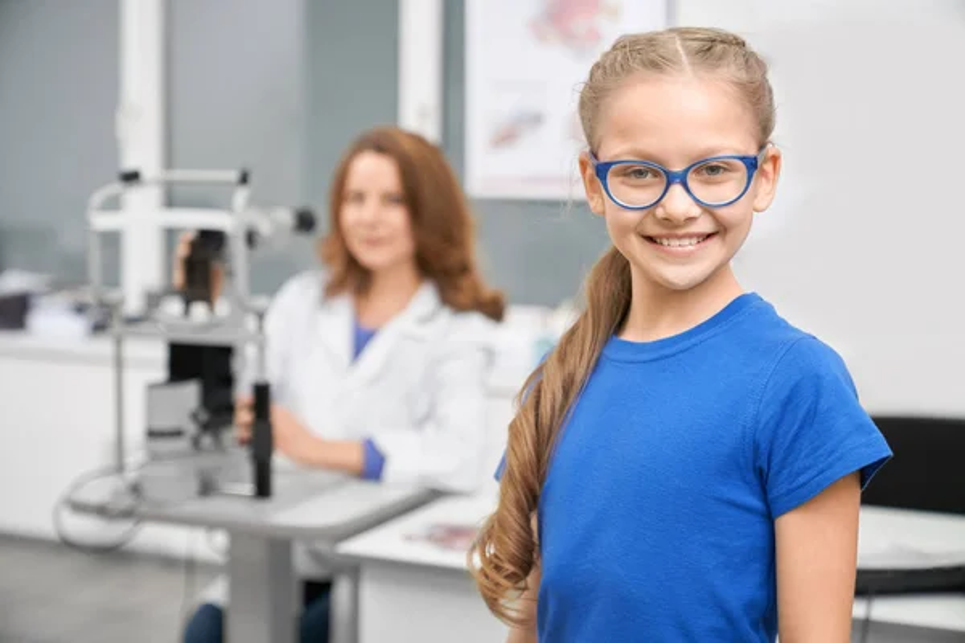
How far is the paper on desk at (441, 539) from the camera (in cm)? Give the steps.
Edges: (405, 533), (475, 538)
Real size ≈ 10.9 cm
Apparent size = √((475 − 405)² + (538 − 533)²) = 70 px
Focal length ≈ 1220 px
Distance = focal length × real size / apparent size = 1220 × 10.9 / 70 = 190.0 cm
